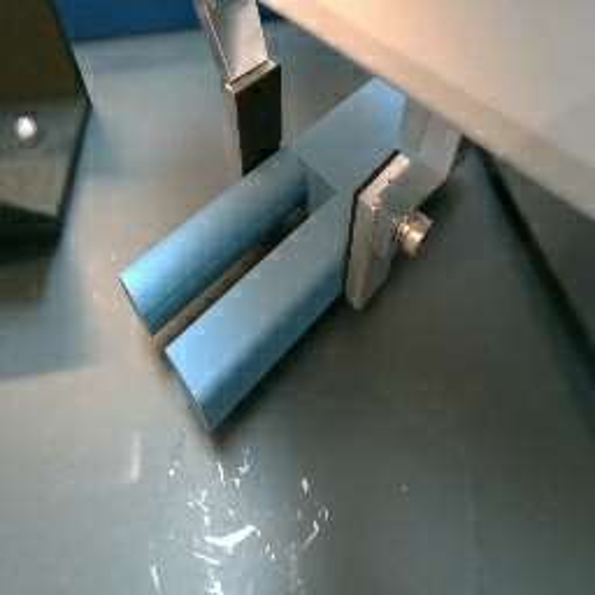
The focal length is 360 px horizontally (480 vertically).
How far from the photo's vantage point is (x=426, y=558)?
0.351ft

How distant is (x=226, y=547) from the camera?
0.109m

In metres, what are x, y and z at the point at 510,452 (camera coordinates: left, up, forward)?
(-0.074, -0.039, 0.121)

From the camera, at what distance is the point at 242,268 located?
0.509 feet

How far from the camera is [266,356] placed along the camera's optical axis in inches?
4.80

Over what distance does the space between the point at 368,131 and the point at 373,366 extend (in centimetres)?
8.0

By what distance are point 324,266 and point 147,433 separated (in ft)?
0.247

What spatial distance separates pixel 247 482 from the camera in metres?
0.117

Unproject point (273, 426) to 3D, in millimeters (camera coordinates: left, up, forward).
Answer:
(6, -34, 125)

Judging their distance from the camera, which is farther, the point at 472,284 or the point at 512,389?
the point at 472,284

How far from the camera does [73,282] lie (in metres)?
0.153

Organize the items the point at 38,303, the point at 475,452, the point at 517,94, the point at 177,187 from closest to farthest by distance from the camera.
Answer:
the point at 517,94 → the point at 475,452 → the point at 38,303 → the point at 177,187

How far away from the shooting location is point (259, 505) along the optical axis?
0.374 feet

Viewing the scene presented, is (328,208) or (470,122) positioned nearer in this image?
(470,122)

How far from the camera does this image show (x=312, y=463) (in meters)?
0.120

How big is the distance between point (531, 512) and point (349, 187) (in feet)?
0.341

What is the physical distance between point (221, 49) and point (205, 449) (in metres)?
0.109

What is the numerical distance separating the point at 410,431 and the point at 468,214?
0.290 feet

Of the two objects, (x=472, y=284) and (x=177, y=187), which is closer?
(x=472, y=284)

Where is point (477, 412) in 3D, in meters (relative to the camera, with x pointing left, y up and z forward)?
(-0.066, -0.030, 0.127)

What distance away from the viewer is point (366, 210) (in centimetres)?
11.3

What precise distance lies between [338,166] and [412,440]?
8.6 cm

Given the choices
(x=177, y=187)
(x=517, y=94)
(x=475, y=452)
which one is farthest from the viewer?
(x=177, y=187)
